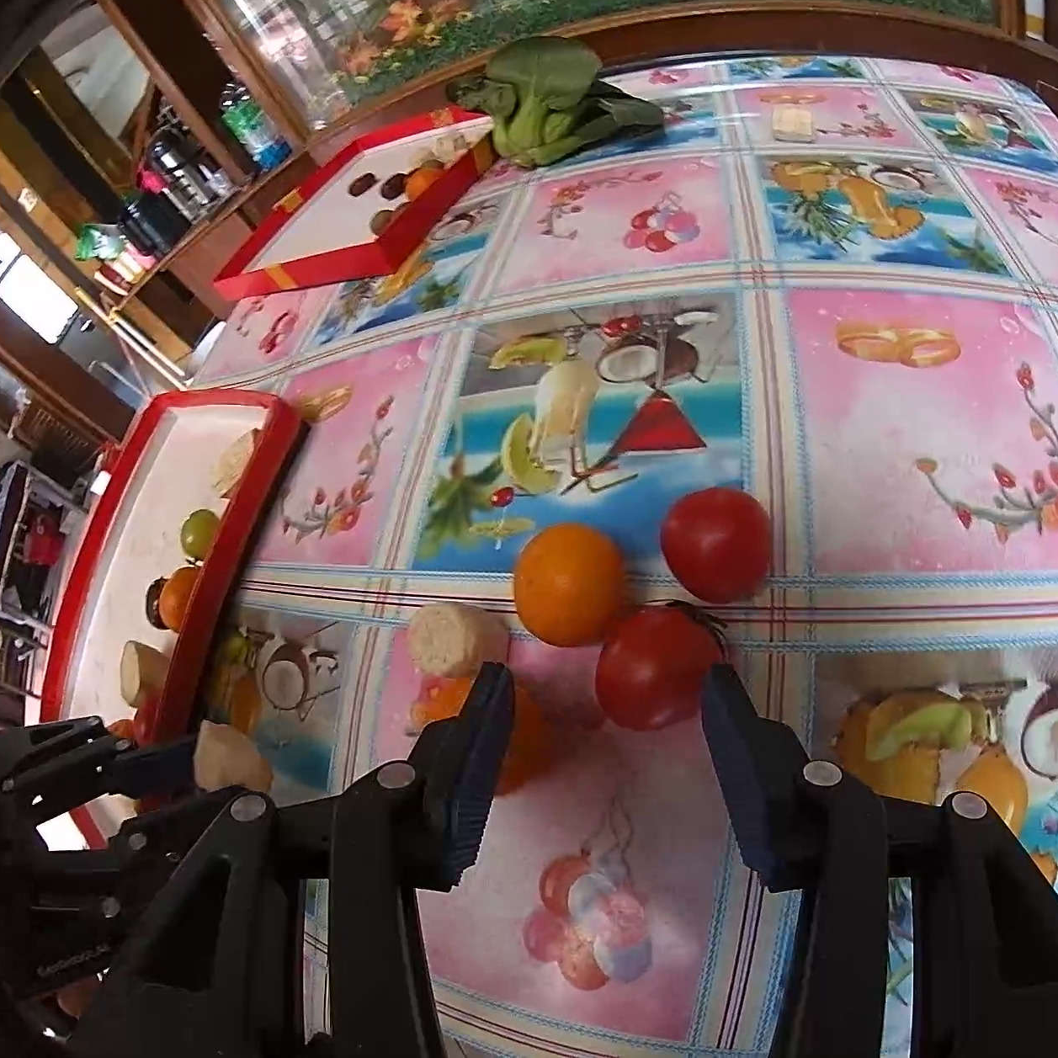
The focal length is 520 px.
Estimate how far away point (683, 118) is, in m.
0.294
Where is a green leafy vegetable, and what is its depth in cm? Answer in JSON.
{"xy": [570, 106], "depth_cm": 26.4}
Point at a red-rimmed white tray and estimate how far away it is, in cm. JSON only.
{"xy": [317, 239], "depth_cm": 35.8}
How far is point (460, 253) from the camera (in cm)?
27.7
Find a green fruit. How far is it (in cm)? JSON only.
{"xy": [200, 528], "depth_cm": 21.3}
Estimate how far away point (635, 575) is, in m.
0.165
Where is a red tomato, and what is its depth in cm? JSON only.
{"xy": [715, 531], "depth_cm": 13.5}
